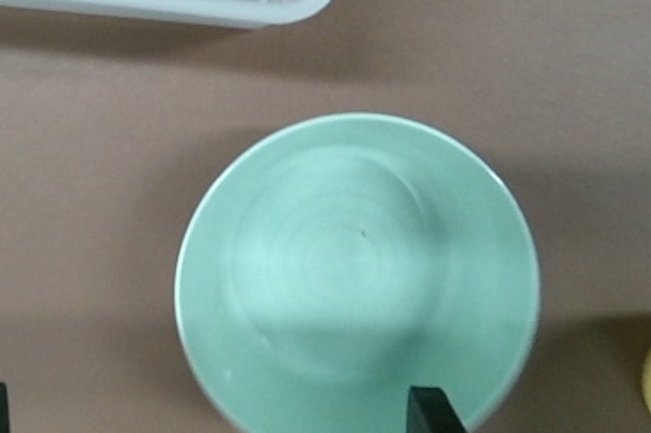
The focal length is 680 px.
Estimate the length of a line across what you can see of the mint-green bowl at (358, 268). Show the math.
Physical size ~ 12.1 cm
Edges: (194, 370), (517, 208)
Apparent size = sqrt((517 - 194)**2 + (370 - 208)**2) = 361 px
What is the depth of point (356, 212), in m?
0.267
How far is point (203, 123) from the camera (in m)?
0.265
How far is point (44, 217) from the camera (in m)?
0.268
